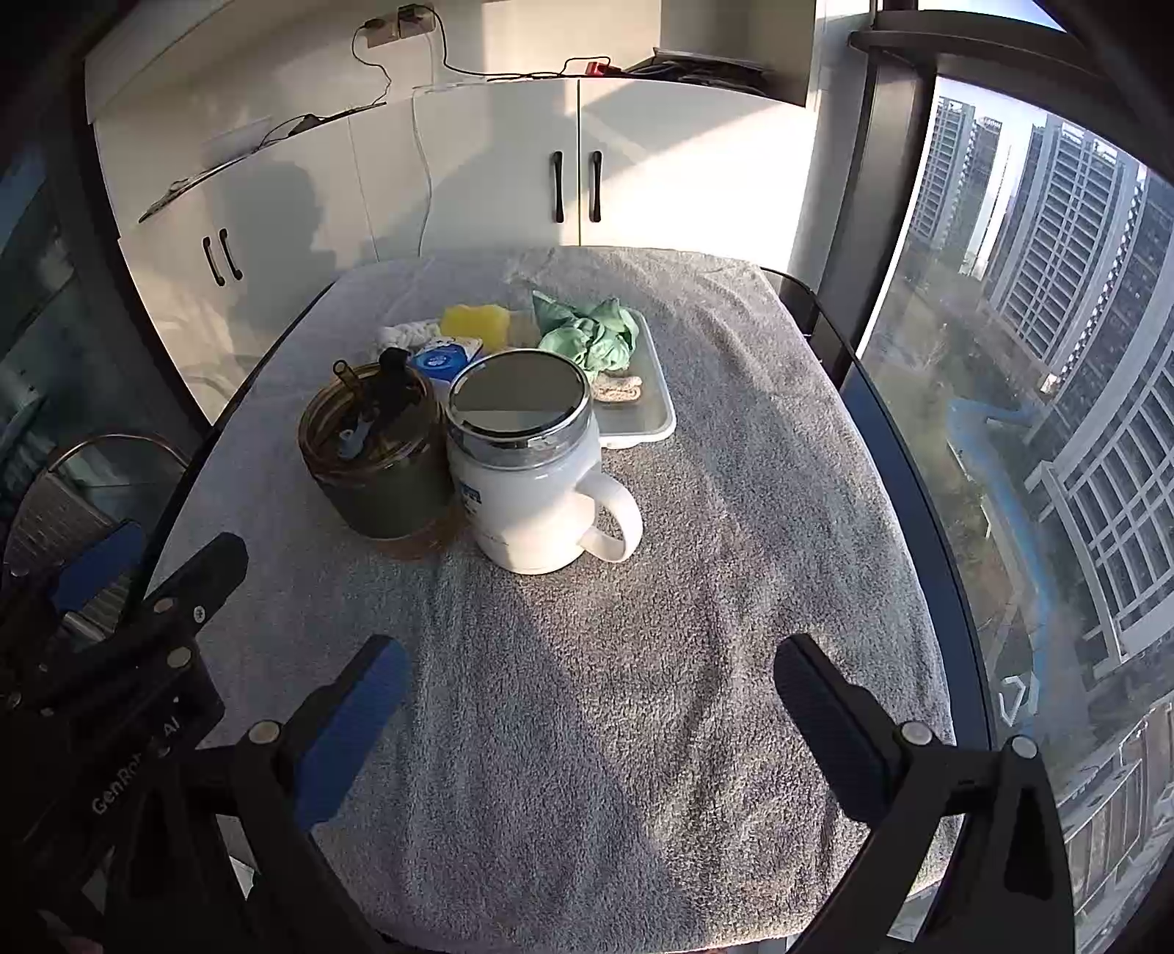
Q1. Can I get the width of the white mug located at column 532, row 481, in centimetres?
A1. 7.8 cm

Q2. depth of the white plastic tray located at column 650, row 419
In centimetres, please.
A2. 35.2 cm

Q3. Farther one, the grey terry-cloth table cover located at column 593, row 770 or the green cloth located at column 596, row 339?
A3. the green cloth

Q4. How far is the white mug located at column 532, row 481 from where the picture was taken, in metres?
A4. 0.220 m

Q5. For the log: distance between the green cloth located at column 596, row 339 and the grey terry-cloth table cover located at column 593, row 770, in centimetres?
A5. 29.4 cm

